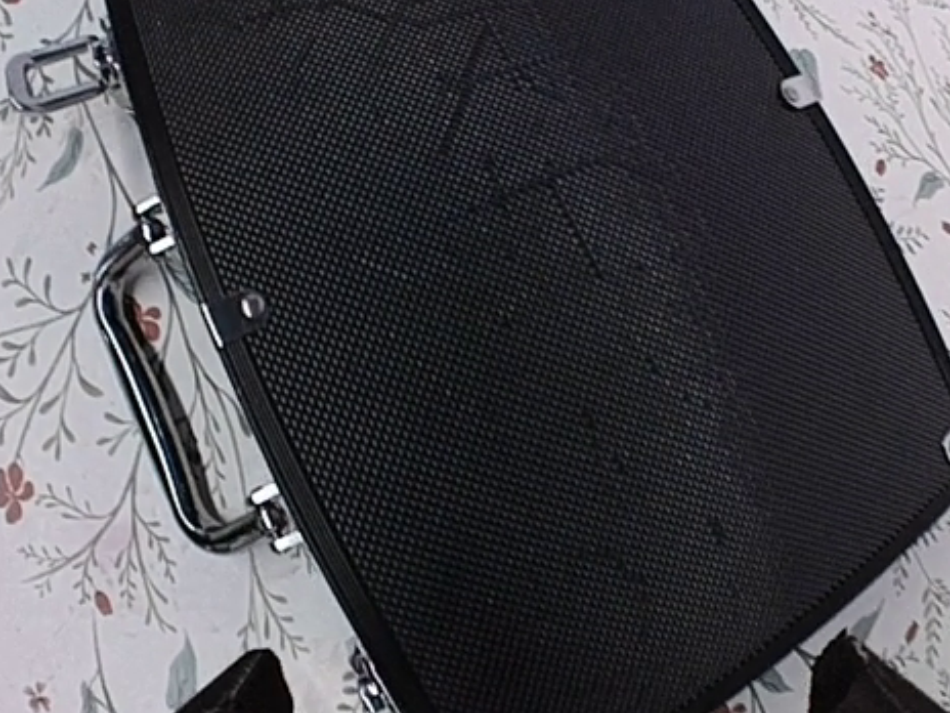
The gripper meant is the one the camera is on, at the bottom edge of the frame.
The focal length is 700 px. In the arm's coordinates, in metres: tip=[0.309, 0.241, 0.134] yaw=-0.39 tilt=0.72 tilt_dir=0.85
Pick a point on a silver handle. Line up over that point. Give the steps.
Silver handle: pixel (162, 418)
Spot straight below the gripper: (474, 618)
Error right in the picture ≈ -0.090 m
Error up in the picture ≈ 0.052 m
Picture right, in the arm's axes = (cos(yaw), sin(yaw)) = (cos(-0.39), sin(-0.39)) = (0.925, -0.380)
Picture up, in the arm's axes = (-sin(yaw), cos(yaw)) = (0.380, 0.925)
Move = error right × picture right + error up × picture up = -0.090 × (0.925, -0.380) + 0.052 × (0.380, 0.925) = (-0.063, 0.082) m
New position = tip + move = (0.309, 0.241) + (-0.063, 0.082) = (0.246, 0.323) m
Distance to move = √((-0.063)² + 0.082²) = 0.103 m
Lined up to begin with (within 0.02 m)? 0.103 ≥ 0.02, so no
